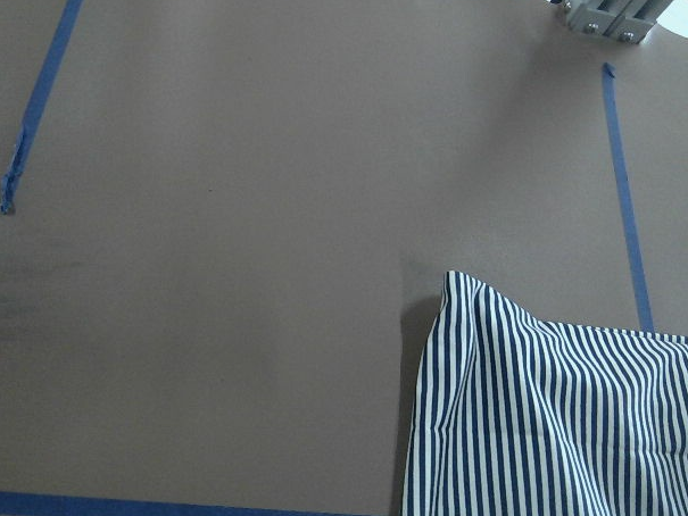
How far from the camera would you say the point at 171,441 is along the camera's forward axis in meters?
0.27

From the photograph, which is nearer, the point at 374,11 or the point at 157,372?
the point at 157,372

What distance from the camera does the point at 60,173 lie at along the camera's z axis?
0.31 meters

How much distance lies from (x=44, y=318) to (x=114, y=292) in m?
0.04

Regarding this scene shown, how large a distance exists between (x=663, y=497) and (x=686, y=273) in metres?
0.15

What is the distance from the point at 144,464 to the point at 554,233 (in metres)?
0.28

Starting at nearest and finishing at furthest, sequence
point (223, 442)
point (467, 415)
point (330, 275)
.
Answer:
1. point (223, 442)
2. point (467, 415)
3. point (330, 275)

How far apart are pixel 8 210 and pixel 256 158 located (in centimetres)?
14.3

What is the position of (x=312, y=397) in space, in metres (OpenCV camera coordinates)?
(-0.017, 0.076, 0.286)

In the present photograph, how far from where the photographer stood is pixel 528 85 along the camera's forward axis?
0.41 meters

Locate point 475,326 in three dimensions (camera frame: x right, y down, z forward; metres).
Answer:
(0.077, 0.040, 0.309)

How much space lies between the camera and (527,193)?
0.37 metres

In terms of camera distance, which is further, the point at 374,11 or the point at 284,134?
the point at 374,11

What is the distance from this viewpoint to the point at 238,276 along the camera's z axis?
0.30 metres

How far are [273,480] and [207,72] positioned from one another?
0.851 feet

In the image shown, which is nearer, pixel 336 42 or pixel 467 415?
pixel 467 415

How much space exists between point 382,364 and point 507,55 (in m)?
0.27

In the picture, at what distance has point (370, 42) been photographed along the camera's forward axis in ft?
1.29

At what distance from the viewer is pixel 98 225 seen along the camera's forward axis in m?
0.30

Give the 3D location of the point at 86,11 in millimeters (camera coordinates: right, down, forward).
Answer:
(-173, -166, 357)

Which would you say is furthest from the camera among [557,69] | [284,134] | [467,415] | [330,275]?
[557,69]

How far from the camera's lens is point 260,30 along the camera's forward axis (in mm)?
378

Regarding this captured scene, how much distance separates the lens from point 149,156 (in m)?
0.32
